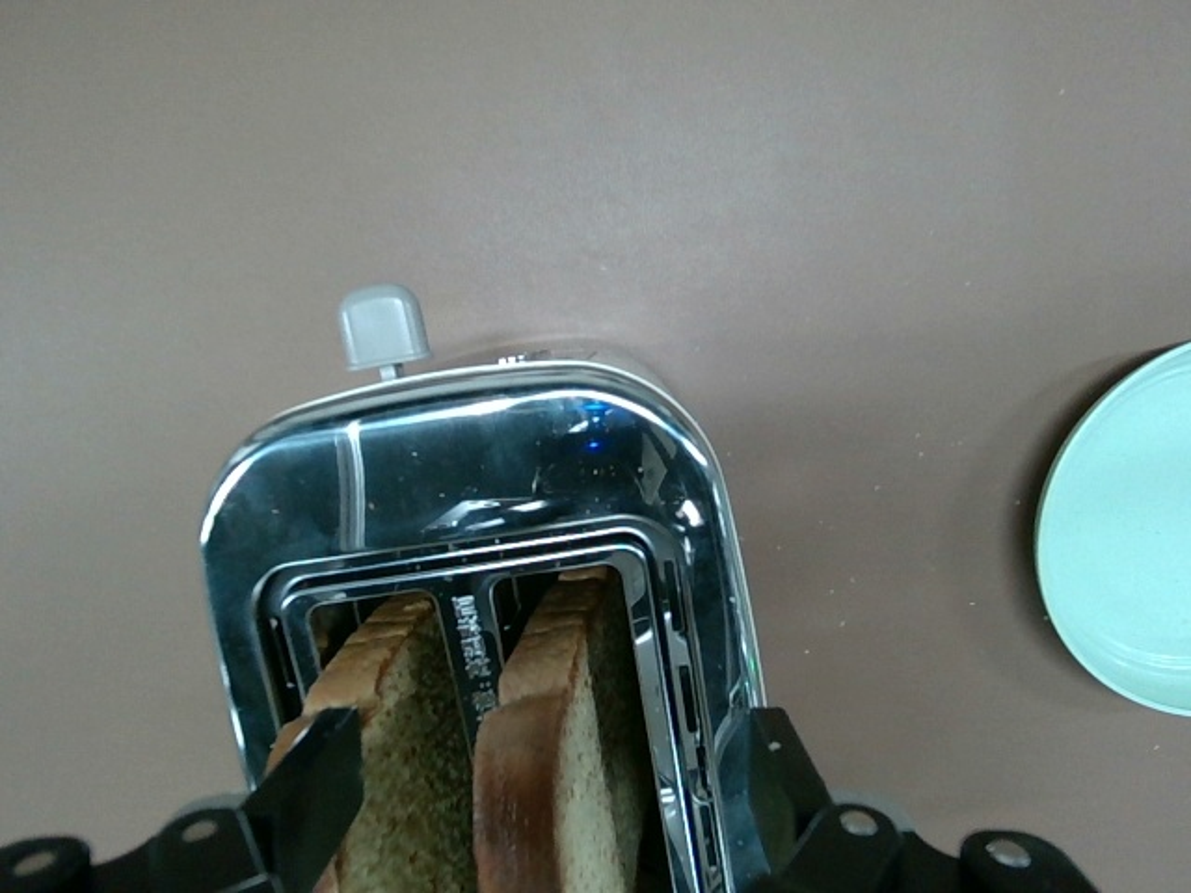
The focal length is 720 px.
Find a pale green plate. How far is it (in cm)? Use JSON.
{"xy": [1128, 531], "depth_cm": 37.0}
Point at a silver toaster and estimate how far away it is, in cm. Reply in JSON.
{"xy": [484, 447], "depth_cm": 19.0}
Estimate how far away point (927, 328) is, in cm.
36.0
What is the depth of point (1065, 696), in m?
0.39
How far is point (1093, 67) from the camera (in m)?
0.34
